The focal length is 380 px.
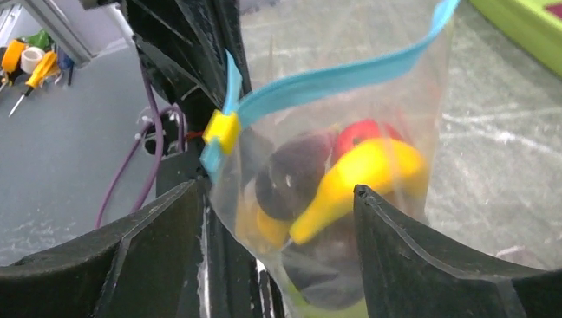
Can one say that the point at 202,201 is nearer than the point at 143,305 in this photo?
No

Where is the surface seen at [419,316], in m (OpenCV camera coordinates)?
(0.027, 0.031, 0.075)

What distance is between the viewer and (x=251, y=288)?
0.366 m

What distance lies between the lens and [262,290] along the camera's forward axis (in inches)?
14.24

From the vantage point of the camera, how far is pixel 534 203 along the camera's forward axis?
1.106 feet

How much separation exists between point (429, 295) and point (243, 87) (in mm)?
135

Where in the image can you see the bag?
[348,121]

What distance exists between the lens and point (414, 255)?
8.0 cm

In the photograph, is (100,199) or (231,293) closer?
(231,293)

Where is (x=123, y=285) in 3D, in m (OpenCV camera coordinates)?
(-0.036, 0.029, 0.086)

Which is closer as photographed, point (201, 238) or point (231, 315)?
point (231, 315)

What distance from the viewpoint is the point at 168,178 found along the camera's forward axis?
471mm

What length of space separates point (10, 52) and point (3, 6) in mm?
457

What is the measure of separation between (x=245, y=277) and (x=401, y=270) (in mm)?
307

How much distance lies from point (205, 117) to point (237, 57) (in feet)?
1.020

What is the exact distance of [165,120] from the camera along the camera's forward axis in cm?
52.1

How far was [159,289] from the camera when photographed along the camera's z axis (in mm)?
110

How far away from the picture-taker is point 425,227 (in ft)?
0.330
